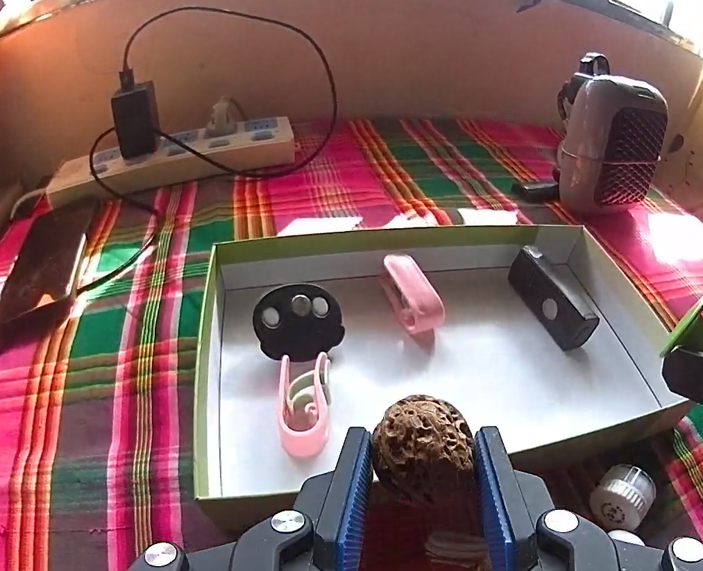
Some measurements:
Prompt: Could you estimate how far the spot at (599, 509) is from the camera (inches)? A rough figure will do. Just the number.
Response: 6

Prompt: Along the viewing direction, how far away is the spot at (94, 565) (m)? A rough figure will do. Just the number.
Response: 0.13

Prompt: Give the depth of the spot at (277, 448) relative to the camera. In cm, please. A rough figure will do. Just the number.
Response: 18

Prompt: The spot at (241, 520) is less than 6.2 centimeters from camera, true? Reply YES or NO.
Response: NO

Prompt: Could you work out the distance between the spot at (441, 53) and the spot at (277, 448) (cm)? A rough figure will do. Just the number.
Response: 48

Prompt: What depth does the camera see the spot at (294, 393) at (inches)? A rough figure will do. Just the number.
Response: 7

